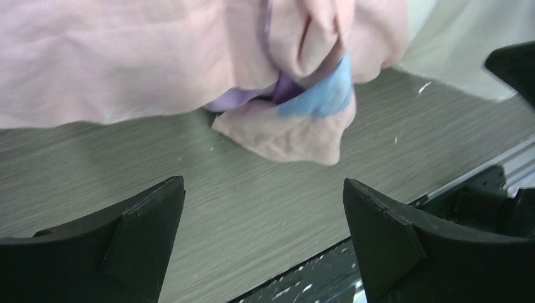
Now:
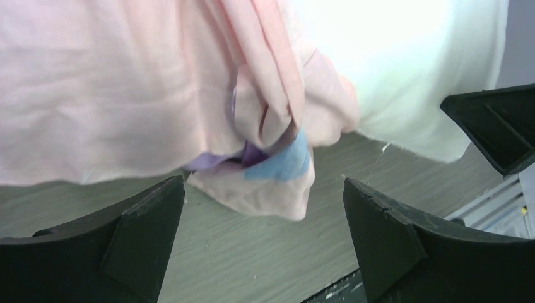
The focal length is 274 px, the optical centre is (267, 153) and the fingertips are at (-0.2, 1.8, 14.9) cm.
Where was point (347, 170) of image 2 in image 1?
[379, 115]
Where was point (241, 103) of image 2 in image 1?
[278, 18]
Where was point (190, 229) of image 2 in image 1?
[218, 176]
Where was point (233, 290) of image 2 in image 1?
[263, 235]
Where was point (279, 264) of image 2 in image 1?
[309, 211]
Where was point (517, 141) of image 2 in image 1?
out of view
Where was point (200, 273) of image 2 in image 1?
[230, 219]
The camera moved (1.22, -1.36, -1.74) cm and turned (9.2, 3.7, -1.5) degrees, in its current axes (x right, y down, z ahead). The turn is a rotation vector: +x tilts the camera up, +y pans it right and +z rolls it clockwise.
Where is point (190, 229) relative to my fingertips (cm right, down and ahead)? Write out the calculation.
Same point in image 1: (218, 176)
Lens distortion: small
Without the rotation = (218, 176) rotated by (-9.2, -3.7, 1.5) degrees = (197, 220)
Parallax in y = 220 - 229 = -9 px, too small to triangulate
Depth: about 30.2 cm
Right of the camera = (x - centre x) * depth / focal length = (190 - 267) * 30.2 / 274 = -8.5 cm
Down from the camera = (y - centre y) * depth / focal length = (229 - 153) * 30.2 / 274 = 8.4 cm
Offset = (right, down, depth) - fingertips = (-8.5, 8.4, 30.2) - (-0.2, 1.8, 14.9) = (-8.3, 6.6, 15.3) cm
Would closing now pinch that exact spot? no
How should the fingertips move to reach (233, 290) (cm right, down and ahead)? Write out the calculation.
Same point in image 1: (263, 235)
Lens distortion: small
Without the rotation = (263, 235) rotated by (-9.2, -3.7, 1.5) degrees = (241, 286)
Parallax in x = 241 - 233 = 8 px, too small to triangulate
Depth: about 31.7 cm
Right of the camera: about -3.9 cm
Down from the camera: about 16.0 cm
Offset = (right, down, depth) - fingertips = (-3.9, 16.0, 31.7) - (-0.2, 1.8, 14.9) = (-3.7, 14.2, 16.8) cm
Would closing now pinch that exact spot? no
